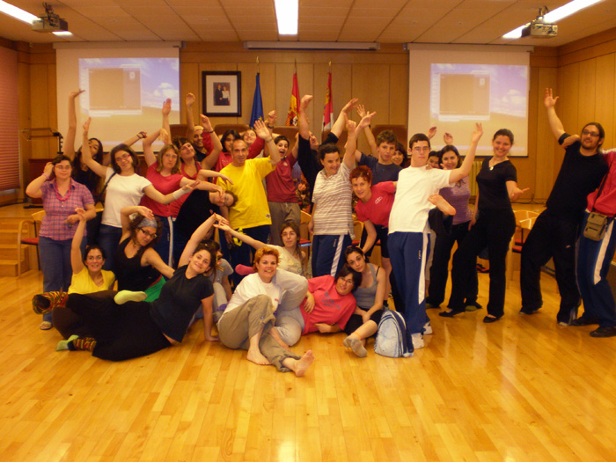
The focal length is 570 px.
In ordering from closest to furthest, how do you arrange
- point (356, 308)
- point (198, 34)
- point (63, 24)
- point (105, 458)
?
point (105, 458), point (356, 308), point (63, 24), point (198, 34)

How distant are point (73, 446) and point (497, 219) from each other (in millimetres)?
3449

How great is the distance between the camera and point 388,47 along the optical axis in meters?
10.7

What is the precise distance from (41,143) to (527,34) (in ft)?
28.9

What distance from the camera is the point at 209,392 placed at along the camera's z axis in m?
3.37

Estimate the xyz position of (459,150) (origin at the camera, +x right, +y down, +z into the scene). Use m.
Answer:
(2.98, -1.59, 11.25)

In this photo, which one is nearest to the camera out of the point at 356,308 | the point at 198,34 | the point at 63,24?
the point at 356,308

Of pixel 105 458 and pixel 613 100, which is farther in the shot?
pixel 613 100

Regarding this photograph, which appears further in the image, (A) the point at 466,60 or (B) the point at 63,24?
(A) the point at 466,60

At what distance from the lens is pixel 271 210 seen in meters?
5.14

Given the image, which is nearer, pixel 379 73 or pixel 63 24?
pixel 63 24

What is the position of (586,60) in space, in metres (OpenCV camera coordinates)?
(4.95, -3.03, 10.17)

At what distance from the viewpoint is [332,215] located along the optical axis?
460cm

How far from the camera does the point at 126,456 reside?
2.63 m

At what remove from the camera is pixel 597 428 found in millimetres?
2926

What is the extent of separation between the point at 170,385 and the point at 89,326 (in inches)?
33.2

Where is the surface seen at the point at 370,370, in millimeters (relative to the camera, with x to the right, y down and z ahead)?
(404, 910, 3727)

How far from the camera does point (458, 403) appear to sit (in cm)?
322

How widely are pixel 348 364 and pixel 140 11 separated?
6.52 m

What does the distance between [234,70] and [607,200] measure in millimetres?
7833

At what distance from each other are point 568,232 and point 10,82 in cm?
979

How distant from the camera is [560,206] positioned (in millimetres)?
4586

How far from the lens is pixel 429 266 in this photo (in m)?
4.76
